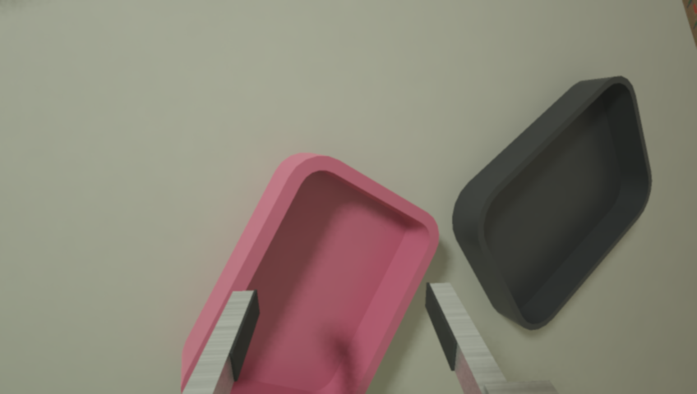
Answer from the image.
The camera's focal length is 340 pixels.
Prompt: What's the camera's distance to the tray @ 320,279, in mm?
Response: about 221 millimetres

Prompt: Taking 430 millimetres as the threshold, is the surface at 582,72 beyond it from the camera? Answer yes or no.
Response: no

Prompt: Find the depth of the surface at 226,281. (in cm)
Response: about 18.0 centimetres

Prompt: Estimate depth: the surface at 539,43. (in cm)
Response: about 27.1 centimetres

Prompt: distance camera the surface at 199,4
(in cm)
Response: about 16.8 centimetres

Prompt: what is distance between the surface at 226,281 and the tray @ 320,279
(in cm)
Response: about 6.3 centimetres

